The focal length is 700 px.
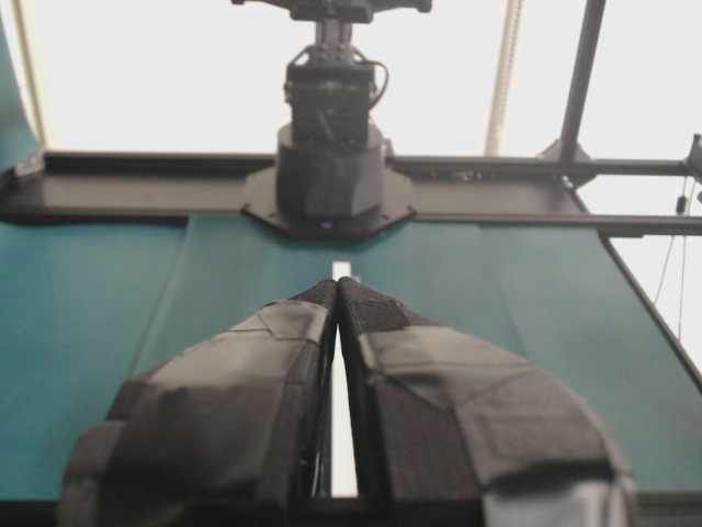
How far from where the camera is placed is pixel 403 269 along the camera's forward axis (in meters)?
0.62

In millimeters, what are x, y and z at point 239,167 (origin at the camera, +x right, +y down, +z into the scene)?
(-119, -111, 845)

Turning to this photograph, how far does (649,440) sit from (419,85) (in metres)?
0.73

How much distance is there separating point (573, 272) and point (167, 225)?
0.39 metres

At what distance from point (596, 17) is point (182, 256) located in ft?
1.80

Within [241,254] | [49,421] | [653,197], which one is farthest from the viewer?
[653,197]

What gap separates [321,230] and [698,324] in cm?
34.9

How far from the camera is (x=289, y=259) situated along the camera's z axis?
24.98 inches

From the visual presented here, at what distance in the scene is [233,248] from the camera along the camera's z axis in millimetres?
651

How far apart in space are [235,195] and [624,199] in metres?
0.49

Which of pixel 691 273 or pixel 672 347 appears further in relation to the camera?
pixel 691 273

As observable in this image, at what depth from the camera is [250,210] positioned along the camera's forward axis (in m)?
0.72

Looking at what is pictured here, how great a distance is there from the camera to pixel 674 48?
1044 mm

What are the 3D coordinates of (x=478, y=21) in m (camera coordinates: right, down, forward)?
(0.202, -0.341, 1.002)

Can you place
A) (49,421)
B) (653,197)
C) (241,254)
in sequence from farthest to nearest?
(653,197), (241,254), (49,421)

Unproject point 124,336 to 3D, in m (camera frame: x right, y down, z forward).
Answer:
(-0.163, 0.059, 0.532)

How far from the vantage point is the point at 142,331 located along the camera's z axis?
0.54m

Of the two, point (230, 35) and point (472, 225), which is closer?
point (472, 225)

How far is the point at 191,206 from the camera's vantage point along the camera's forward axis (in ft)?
2.42

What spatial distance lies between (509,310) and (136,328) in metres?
0.30

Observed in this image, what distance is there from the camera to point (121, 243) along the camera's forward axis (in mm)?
664

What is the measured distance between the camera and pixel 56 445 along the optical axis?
1.402ft

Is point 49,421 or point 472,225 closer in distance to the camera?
point 49,421
